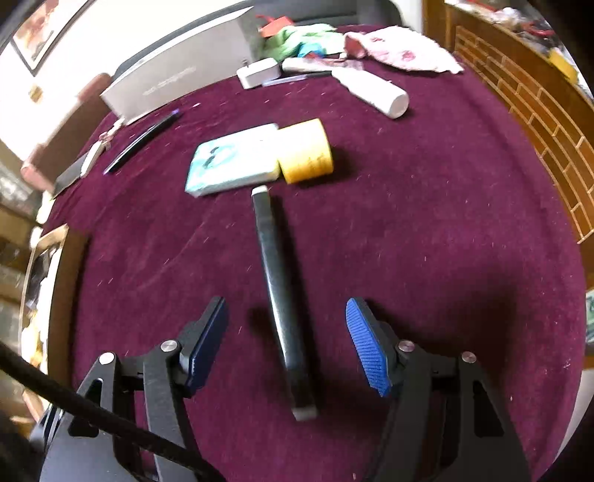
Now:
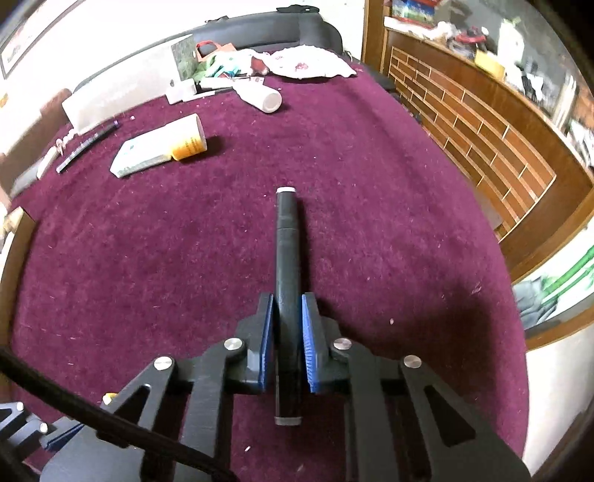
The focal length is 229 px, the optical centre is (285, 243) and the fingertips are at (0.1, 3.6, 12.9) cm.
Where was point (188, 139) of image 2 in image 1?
[312, 158]
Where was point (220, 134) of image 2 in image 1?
[341, 146]
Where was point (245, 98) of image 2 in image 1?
[356, 92]
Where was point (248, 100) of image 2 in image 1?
[361, 95]
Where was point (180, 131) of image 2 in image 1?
[299, 146]
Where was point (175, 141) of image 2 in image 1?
[292, 159]
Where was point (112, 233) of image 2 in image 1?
[207, 285]
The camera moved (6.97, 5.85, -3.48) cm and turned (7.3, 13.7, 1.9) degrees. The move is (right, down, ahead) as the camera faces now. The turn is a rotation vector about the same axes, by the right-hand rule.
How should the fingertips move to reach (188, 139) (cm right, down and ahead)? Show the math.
Same point in image 1: (312, 158)
Lens distortion: too large to triangulate
Depth ≈ 17.8 cm
Right of the camera ≈ -8.8 cm
Down from the camera ≈ -9.4 cm
Offset = (right, down, depth) − fingertips = (-8.8, -9.4, 17.8) − (0.1, 3.6, 12.9) = (-8.9, -13.0, 4.9) cm
Is that point where the fingertips would close? no
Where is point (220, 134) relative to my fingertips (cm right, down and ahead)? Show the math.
Same point in image 1: (341, 146)
Lens distortion: too large to triangulate
Depth ≈ 21.9 cm
Right of the camera ≈ -7.0 cm
Down from the camera ≈ -11.6 cm
Offset = (right, down, depth) − fingertips = (-7.0, -11.6, 21.9) − (0.1, 3.6, 12.9) = (-7.1, -15.2, 9.0) cm
Is that point where the fingertips would close? no
